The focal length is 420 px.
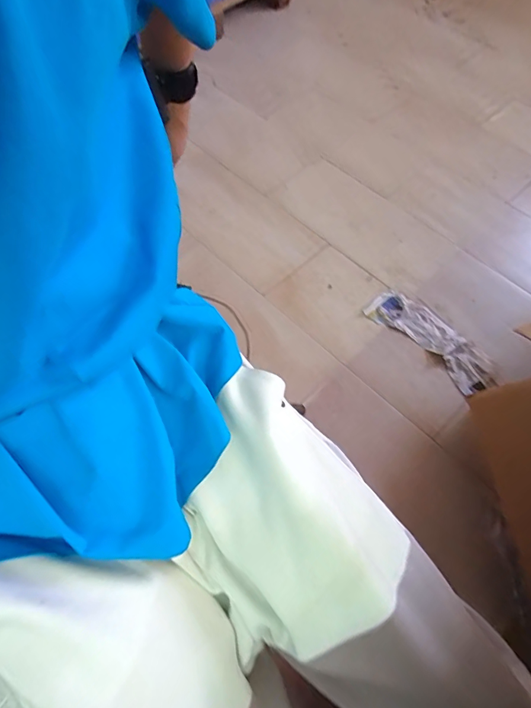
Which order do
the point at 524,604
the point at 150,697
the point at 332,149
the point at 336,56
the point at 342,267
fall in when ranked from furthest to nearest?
the point at 336,56, the point at 332,149, the point at 342,267, the point at 524,604, the point at 150,697

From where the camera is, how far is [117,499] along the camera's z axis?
319mm

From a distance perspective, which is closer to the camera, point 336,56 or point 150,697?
point 150,697

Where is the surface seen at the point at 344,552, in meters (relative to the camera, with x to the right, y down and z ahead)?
(0.065, 0.163, 0.341)

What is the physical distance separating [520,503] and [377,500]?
0.719m

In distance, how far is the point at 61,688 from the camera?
10.96 inches

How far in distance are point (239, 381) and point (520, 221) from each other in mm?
1441

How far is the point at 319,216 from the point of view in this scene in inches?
54.59

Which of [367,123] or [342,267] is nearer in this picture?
[342,267]

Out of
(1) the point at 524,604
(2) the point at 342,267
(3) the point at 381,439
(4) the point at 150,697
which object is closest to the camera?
(4) the point at 150,697

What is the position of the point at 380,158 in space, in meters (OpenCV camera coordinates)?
(0.429, -0.727, 1.552)

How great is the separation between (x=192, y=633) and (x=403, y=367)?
93.2cm

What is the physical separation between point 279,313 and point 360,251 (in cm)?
35.3

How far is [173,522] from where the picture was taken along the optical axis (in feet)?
1.108

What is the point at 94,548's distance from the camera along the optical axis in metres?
0.312

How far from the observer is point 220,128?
1.567 metres

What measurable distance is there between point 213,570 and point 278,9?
2.371m

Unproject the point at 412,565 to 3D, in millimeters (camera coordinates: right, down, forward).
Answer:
(132, 190, 374)

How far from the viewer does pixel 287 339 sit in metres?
1.189

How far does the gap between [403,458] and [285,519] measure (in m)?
0.788

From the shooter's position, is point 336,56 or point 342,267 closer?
point 342,267

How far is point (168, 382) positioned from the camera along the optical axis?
1.210 ft

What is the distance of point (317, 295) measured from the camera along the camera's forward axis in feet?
4.044
